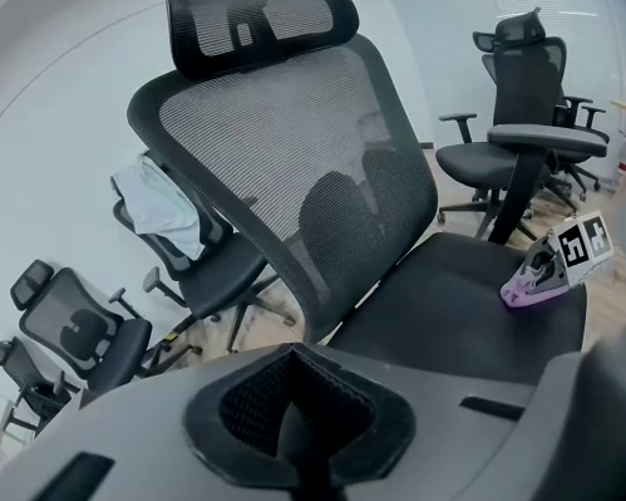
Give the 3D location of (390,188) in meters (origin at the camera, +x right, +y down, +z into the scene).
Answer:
(0.163, -0.126, 0.375)

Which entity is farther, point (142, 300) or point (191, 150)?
point (142, 300)

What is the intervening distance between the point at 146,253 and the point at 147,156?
0.63m

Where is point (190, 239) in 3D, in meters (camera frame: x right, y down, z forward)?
(-0.713, -0.067, 0.964)

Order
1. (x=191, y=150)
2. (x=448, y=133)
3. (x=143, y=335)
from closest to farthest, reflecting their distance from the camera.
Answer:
(x=191, y=150)
(x=143, y=335)
(x=448, y=133)

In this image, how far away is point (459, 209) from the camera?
3.499 feet

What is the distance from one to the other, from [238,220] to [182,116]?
184mm

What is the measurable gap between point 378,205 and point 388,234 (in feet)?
0.22

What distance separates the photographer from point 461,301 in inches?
13.98

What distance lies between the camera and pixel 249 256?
876 millimetres

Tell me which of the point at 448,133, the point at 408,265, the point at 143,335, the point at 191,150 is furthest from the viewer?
the point at 448,133

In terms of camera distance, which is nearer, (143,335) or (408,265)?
(408,265)

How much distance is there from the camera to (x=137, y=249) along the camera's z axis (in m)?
0.94

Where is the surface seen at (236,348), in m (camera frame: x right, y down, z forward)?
(-0.466, 0.618, 1.043)

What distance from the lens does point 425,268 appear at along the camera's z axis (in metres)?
0.46

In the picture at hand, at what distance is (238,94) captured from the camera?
233 mm

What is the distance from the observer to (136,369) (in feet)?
2.00

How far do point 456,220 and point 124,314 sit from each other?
2306mm

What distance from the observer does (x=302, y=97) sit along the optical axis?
0.28 m

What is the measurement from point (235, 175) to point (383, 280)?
43.8 cm

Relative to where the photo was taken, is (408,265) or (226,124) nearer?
(226,124)

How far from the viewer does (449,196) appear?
4.203 feet

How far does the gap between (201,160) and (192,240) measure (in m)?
0.94
